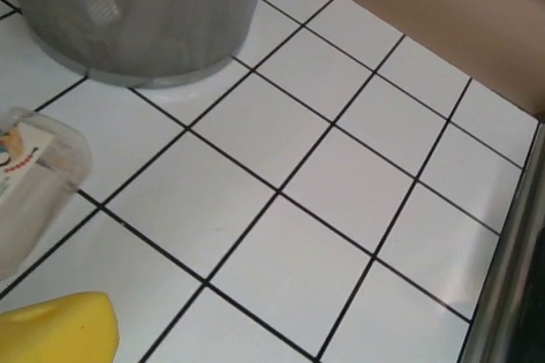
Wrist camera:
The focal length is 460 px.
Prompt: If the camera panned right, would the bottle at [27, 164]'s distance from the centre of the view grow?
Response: yes

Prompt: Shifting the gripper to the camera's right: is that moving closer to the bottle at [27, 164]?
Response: no

